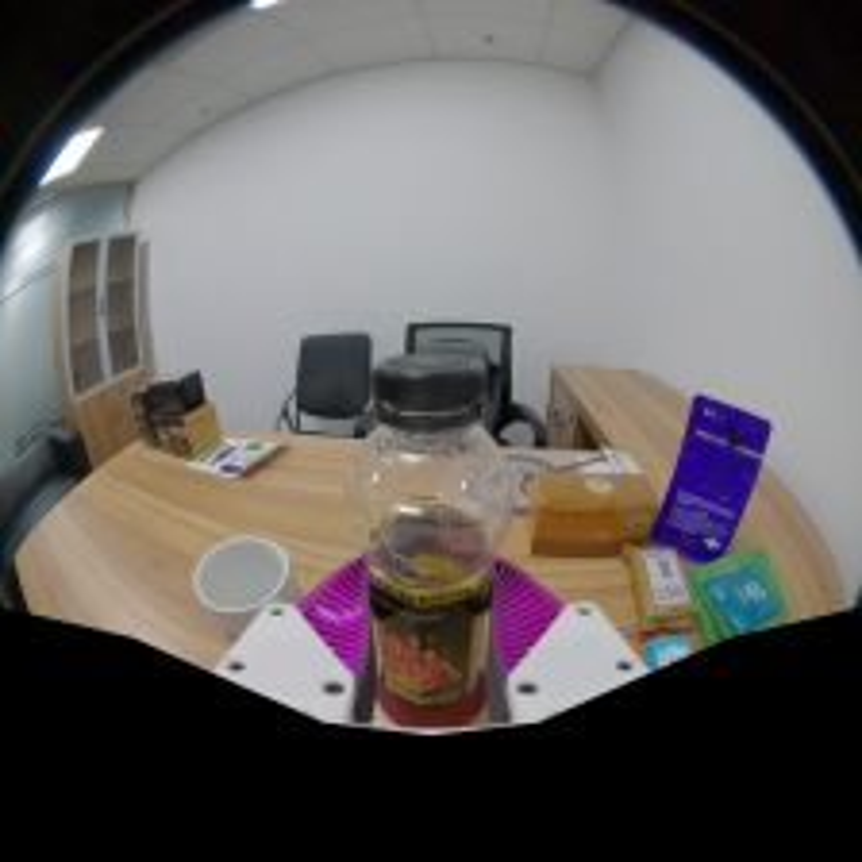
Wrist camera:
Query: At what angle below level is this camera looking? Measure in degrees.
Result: 25
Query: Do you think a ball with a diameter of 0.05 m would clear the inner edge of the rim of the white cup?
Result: Yes.
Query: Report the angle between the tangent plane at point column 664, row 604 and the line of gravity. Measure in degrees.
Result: 86
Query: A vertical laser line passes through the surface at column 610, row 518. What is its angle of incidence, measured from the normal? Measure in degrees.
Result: 85
